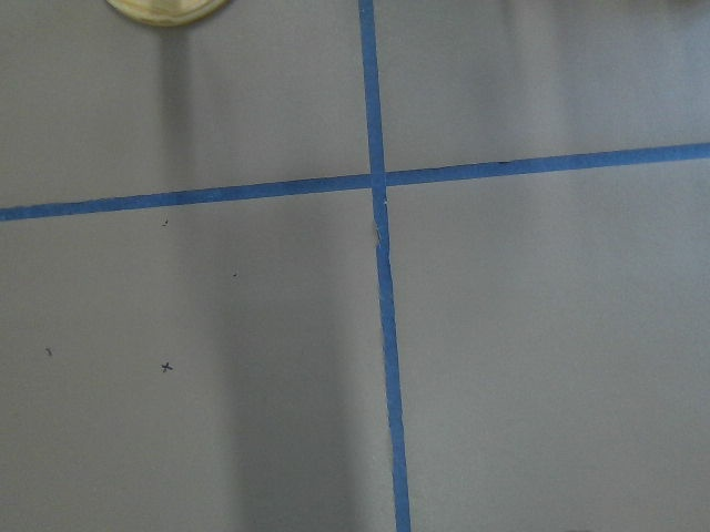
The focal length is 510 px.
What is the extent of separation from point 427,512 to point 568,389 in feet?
0.429

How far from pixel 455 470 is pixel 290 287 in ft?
0.570

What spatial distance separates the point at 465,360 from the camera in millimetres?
359

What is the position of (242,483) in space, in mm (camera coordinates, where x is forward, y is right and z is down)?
(373, -83, 160)

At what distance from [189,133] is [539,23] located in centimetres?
26.2

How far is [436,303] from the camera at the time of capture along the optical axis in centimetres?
36.1

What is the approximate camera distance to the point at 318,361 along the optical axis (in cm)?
36.8

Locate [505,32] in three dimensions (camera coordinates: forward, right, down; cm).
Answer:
(35.9, 10.4, -16.2)

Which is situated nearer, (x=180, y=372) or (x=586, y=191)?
(x=586, y=191)

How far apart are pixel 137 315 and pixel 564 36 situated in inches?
14.37

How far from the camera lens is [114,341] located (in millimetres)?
382

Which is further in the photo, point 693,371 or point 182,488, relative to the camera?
point 182,488

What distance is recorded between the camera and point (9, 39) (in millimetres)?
392

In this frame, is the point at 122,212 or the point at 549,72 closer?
the point at 549,72

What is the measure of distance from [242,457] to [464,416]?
6.39 inches

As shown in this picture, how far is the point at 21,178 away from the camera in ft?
1.279

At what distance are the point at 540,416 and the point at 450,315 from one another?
9.2 centimetres

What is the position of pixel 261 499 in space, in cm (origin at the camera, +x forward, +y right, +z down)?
(37.1, -6.9, 17.0)

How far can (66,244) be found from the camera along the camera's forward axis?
0.386 meters

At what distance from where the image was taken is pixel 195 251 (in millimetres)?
377

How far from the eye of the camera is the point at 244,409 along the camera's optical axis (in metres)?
0.373
